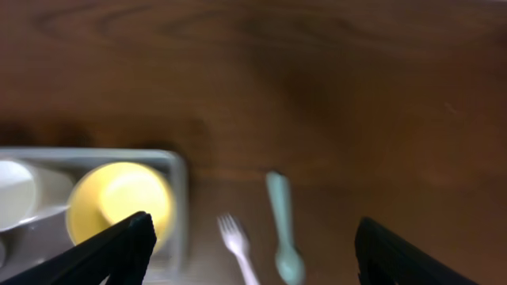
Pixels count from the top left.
Query: For a straight-on approach to the fork located at (238, 245), what lateral and vertical repositioning does the gripper need first?
[A] left by 2.0 cm, then down by 21.7 cm
[B] right by 2.0 cm, then down by 21.7 cm
[C] left by 2.0 cm, then up by 21.7 cm
[D] right by 2.0 cm, then up by 21.7 cm
Result: A
Query: How far is the fork located at (238, 245) beyond where the jaws currently end, along the gripper axis?
[A] 4.8 cm
[B] 9.8 cm
[C] 2.3 cm
[D] 20.2 cm
Result: D
Query: What's the along-axis gap between the gripper tips and the spoon located at (283, 229)?
[A] 22.2 cm
[B] 11.2 cm
[C] 5.7 cm
Result: A
Query: Relative to my fingertips, how far to the side is the spoon located at (283, 229)?
[A] right by 4.6 cm
[B] left by 4.6 cm
Result: A
